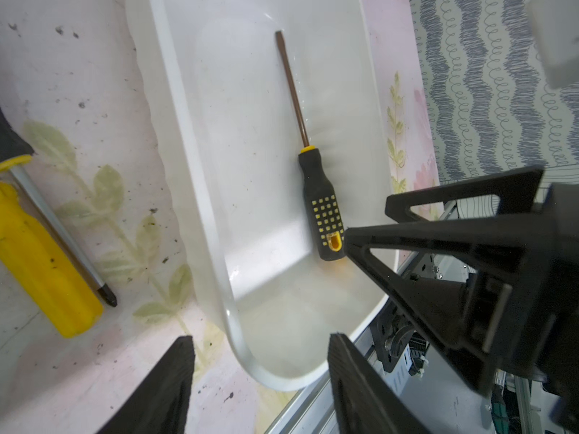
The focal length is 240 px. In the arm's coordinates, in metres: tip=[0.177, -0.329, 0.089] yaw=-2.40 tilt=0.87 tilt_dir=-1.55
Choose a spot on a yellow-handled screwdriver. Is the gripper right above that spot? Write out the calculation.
Yellow-handled screwdriver: at (31, 259)
Where the gripper would land: (244, 340)
Error right in the picture ~ -0.074 m
Error up in the picture ~ 0.031 m
Picture right, in the arm's axes = (cos(yaw), sin(yaw)) = (cos(-2.40), sin(-2.40)) = (-0.737, -0.675)
Picture up, in the arm's axes = (-sin(yaw), cos(yaw)) = (0.675, -0.737)
Move = error right * picture right + error up * picture up = -0.074 * (-0.737, -0.675) + 0.031 * (0.675, -0.737) = (0.075, 0.027) m
Target = tip + move = (0.177, -0.329) + (0.075, 0.027) = (0.252, -0.302) m
Distance to move = sqrt(0.075**2 + 0.027**2) = 0.080 m
Lined up (within 0.02 m)? 0.080 >= 0.02, so no
